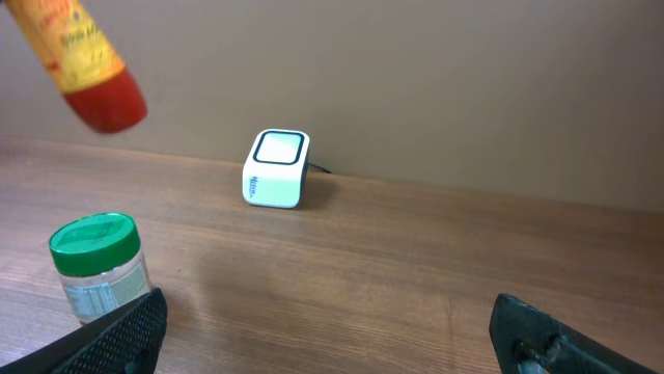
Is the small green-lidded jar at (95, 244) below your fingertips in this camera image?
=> No.
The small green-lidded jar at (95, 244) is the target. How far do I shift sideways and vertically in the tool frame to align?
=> Move 7.5in to the left and 3.4in down.
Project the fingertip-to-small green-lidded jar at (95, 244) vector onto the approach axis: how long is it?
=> 6.1in.
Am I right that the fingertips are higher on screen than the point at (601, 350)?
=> Yes.
